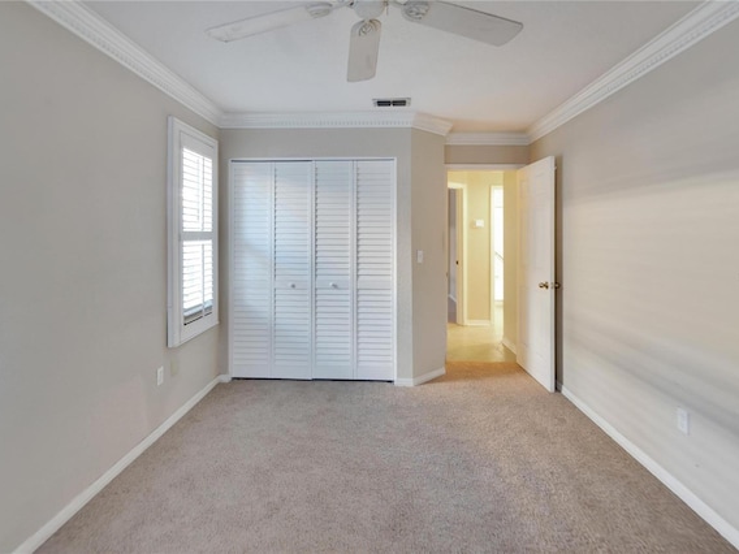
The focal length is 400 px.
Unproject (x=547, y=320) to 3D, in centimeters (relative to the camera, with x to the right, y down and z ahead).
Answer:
(154, 38, 346)

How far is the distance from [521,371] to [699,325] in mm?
2151

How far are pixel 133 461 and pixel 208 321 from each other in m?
1.21

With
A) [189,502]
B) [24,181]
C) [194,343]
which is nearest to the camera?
[24,181]

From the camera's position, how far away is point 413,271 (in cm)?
356

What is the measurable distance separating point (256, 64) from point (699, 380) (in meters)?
2.99

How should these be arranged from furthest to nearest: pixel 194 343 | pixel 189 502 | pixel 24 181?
pixel 194 343 → pixel 189 502 → pixel 24 181

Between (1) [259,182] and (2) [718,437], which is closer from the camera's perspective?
(2) [718,437]

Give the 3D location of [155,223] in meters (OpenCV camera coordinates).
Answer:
(-1.40, -0.35, 2.61)

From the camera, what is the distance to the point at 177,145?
2.79m

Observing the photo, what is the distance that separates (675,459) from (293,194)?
320 centimetres

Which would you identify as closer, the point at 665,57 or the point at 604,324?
the point at 665,57

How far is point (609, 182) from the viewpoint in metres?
2.66

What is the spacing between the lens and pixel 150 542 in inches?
67.8

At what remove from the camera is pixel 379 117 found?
3437 mm

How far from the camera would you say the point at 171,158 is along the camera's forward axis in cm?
272

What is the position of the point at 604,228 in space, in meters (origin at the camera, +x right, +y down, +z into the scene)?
(1.61, -0.33, 2.73)

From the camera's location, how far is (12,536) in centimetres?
160

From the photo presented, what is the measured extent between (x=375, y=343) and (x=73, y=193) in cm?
247

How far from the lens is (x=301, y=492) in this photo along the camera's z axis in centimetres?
207

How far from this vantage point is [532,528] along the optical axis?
1.81m

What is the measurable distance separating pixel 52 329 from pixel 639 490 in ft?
9.75

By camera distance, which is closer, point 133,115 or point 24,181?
point 24,181
